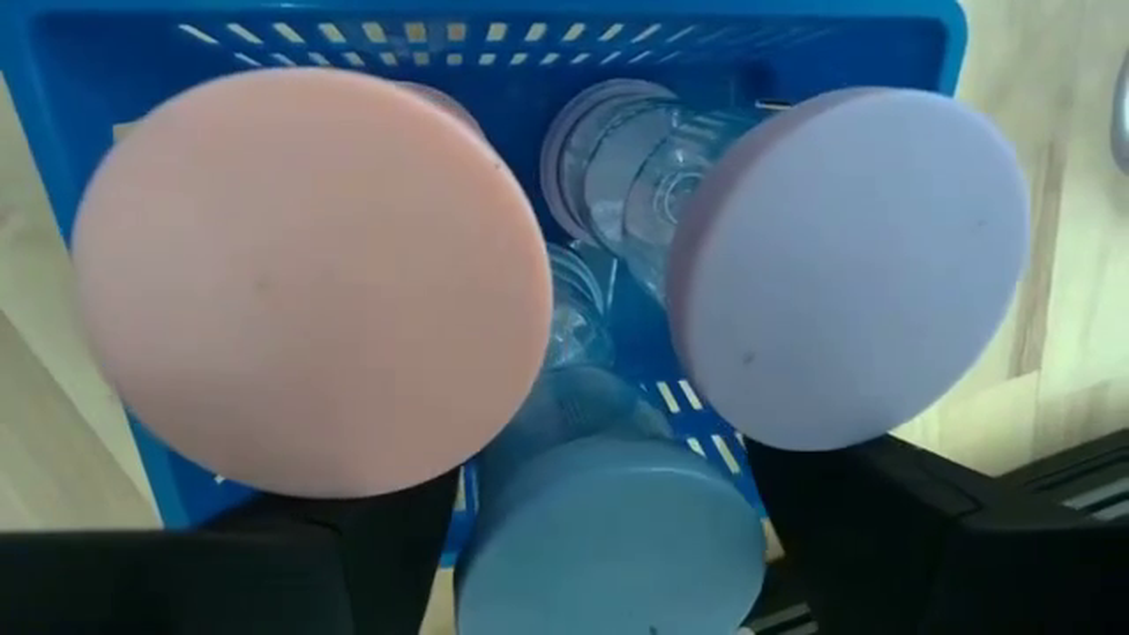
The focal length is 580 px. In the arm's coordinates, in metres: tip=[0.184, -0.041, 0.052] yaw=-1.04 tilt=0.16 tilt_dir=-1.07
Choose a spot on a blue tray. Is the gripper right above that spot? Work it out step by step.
Blue tray: at (99, 55)
Going straight down, the gripper lands at: (617, 410)
Offset right in the image ~ -0.080 m
Offset up in the image ~ 0.062 m
Image right, in the arm's axes = (cos(yaw), sin(yaw)) = (cos(-1.04), sin(-1.04)) = (0.506, -0.862)
Image up, in the arm's axes = (-sin(yaw), cos(yaw)) = (0.862, 0.506)
Move = offset right * image right + offset up * image up = -0.080 * (0.506, -0.862) + 0.062 * (0.862, 0.506) = (0.013, 0.100) m
Goal = tip + move = (0.184, -0.041) + (0.013, 0.100) = (0.197, 0.059) m
Distance to move = sqrt(0.013**2 + 0.100**2) = 0.101 m
Lined up (within 0.02 m)? 0.101 >= 0.02, so no
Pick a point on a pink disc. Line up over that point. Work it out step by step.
Pink disc: at (311, 261)
Going straight down, the gripper lands at: (617, 410)
Offset right in the image ~ -0.039 m
Offset up in the image ~ 0.042 m
Image right, in the arm's axes = (cos(yaw), sin(yaw)) = (cos(-1.04), sin(-1.04)) = (0.506, -0.862)
Image up, in the arm's axes = (-sin(yaw), cos(yaw)) = (0.862, 0.506)
Move = offset right * image right + offset up * image up = -0.039 * (0.506, -0.862) + 0.042 * (0.862, 0.506) = (0.016, 0.055) m
Goal = tip + move = (0.184, -0.041) + (0.016, 0.055) = (0.200, 0.014) m
Distance to move = sqrt(0.016**2 + 0.055**2) = 0.057 m
Lined up already (within 0.02 m)? 0.057 >= 0.02, so no
